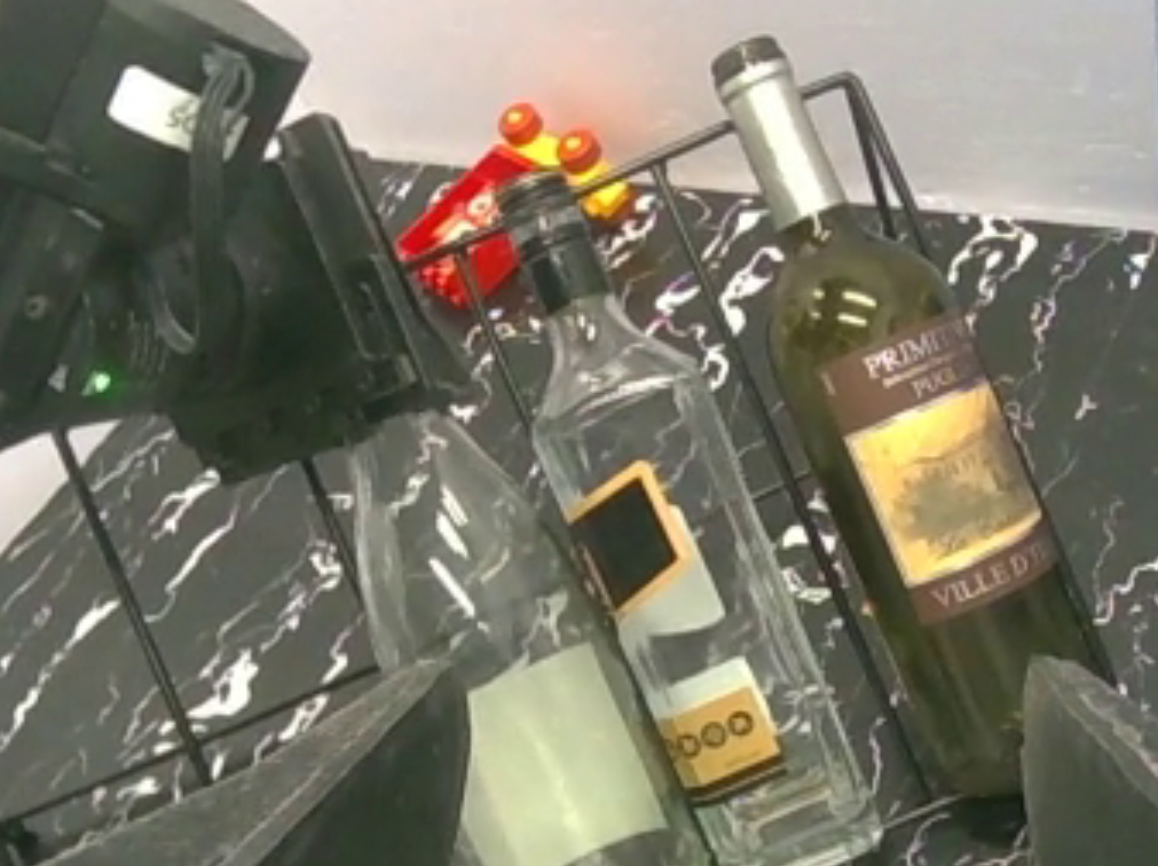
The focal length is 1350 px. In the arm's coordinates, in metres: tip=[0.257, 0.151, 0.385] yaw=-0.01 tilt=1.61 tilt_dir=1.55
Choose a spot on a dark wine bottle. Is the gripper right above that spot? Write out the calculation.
Dark wine bottle: at (946, 537)
Spot straight below the gripper: below the picture
Offset right in the picture ≈ 0.003 m
Offset up in the picture ≈ 0.234 m
Picture right, in the arm's axes = (cos(yaw), sin(yaw)) = (cos(-0.01), sin(-0.01)) = (1.000, -0.010)
Picture up, in the arm's axes = (-sin(yaw), cos(yaw)) = (0.010, 1.000)
Move = offset right * picture right + offset up * picture up = 0.003 * (1.000, -0.010) + 0.234 * (0.010, 1.000) = (0.005, 0.234) m
New position = tip + move = (0.257, 0.151) + (0.005, 0.234) = (0.262, 0.385) m
Distance to move = sqrt(0.005^2 + 0.234^2) = 0.234 m
Lined up (within 0.02 m)? 0.234 >= 0.02, so no
